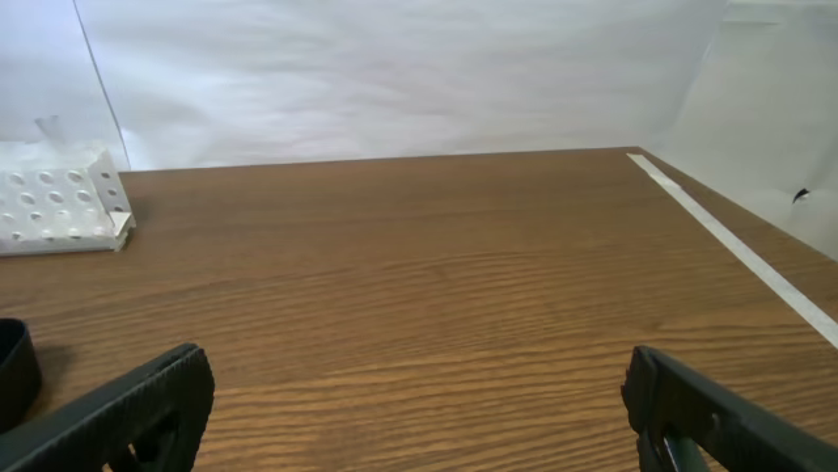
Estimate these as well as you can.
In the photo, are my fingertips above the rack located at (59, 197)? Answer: no
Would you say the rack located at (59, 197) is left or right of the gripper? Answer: left
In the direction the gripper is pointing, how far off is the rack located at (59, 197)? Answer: about 9.9 inches
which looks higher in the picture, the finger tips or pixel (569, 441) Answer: the finger tips
